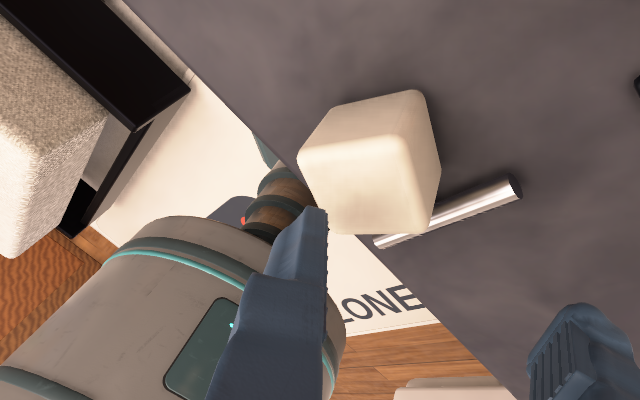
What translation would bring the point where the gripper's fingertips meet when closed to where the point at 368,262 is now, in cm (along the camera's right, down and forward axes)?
(19.1, 22.7, 125.4)

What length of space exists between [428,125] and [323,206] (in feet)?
0.198

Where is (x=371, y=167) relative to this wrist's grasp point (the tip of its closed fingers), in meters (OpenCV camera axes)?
(0.021, -0.031, -0.009)

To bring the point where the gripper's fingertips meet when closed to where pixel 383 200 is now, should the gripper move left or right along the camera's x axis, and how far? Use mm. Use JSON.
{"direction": "right", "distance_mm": 27}

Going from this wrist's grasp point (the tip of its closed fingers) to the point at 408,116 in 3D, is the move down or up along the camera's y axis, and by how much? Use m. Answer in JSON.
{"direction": "up", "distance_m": 0.052}

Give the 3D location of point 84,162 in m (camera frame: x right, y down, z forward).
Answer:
(-0.761, -0.121, 1.157)

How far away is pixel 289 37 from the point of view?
0.563 ft

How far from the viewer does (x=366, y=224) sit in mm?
162

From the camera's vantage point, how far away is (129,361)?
0.294m

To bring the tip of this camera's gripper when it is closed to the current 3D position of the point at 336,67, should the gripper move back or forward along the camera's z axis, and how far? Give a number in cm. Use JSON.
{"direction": "forward", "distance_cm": 2.3}

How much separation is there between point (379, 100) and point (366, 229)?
5.9cm

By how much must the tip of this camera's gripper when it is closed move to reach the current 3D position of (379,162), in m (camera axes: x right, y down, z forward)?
(0.023, -0.033, -0.012)

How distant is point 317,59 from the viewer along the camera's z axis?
6.84 inches

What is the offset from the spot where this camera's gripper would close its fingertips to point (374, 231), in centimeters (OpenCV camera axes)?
(2.5, -0.4, 1.3)

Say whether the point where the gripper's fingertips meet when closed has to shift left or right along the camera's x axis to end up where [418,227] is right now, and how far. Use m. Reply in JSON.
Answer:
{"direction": "right", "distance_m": 0.042}

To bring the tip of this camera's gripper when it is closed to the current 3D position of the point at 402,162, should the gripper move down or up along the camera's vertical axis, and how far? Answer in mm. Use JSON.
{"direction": "up", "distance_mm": 33}

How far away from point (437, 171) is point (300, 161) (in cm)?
6.8

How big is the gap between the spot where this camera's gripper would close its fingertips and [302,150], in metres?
0.041

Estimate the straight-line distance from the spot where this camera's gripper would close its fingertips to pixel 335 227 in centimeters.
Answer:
2.3

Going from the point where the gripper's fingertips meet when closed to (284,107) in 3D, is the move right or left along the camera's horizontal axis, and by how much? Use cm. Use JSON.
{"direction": "left", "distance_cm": 1.9}
